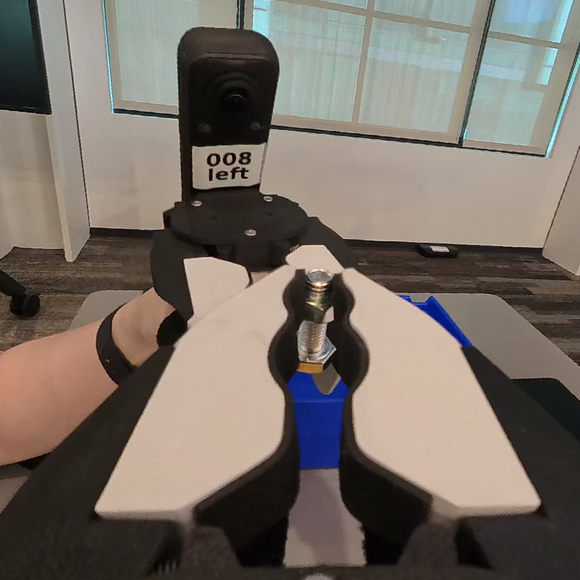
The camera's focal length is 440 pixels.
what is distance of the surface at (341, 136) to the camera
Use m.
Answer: 2.9 m
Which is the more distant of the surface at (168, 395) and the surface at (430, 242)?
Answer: The surface at (430, 242)
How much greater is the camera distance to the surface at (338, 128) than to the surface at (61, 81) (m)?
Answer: 0.5 m
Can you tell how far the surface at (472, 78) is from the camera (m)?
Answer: 2.9 m
